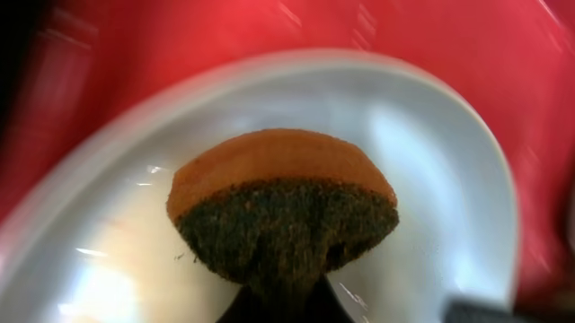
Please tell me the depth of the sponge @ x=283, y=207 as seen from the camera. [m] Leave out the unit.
0.07

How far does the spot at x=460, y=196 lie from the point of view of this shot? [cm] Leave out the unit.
12

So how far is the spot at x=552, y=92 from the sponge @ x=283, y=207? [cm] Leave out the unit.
17

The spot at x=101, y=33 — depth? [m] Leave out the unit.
0.07

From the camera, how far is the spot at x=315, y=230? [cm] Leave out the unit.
7

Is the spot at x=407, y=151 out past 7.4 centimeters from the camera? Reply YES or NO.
YES.

